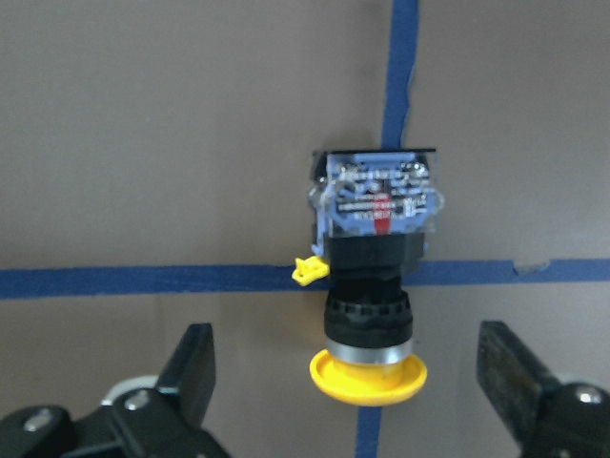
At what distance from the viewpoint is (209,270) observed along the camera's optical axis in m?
0.154

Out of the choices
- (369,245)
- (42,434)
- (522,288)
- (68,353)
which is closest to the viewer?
(42,434)

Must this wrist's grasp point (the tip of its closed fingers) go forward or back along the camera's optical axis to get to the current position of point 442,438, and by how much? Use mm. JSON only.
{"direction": "forward", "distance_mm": 28}

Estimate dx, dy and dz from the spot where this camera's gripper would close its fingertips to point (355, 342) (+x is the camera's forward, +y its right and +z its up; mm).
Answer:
(-22, 2, 3)

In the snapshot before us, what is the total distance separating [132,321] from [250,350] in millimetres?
43

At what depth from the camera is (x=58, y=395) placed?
6.06 inches

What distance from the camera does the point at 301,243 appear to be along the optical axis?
0.158 metres

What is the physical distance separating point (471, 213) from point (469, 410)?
0.084m

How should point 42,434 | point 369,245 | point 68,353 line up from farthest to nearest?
point 68,353 > point 369,245 > point 42,434

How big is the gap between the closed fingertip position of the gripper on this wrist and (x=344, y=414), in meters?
0.039

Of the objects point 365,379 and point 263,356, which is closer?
point 365,379

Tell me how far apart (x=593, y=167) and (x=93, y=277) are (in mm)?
188

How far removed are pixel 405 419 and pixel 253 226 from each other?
0.334ft

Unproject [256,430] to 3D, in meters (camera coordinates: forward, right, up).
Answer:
(0.171, -0.021, -0.078)

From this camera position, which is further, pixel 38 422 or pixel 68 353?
pixel 68 353

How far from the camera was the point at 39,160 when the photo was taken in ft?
0.451

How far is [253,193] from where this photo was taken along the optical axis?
0.151 meters

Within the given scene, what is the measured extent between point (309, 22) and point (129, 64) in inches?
2.27

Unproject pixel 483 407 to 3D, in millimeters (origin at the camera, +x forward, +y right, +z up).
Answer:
(187, 72, -76)

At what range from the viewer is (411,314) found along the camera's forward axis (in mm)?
144

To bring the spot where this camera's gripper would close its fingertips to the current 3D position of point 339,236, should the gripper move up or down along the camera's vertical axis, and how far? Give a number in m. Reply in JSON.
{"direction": "up", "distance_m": 0.036}

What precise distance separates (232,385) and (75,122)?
0.342 ft

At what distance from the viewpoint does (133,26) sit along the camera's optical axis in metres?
0.134

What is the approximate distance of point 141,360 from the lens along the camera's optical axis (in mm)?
157

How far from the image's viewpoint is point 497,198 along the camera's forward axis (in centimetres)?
16.8

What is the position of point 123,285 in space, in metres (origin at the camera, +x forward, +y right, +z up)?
(0.150, -0.064, -0.020)
